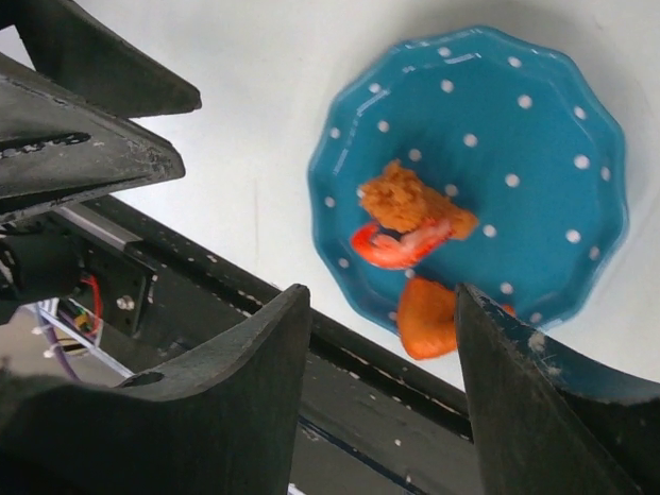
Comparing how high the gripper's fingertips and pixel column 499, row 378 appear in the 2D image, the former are higher.
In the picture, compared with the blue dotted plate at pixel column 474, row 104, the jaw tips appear lower.
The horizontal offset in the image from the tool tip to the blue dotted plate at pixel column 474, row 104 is 6 cm right.
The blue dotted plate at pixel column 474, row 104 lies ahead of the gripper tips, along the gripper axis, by 16 cm.
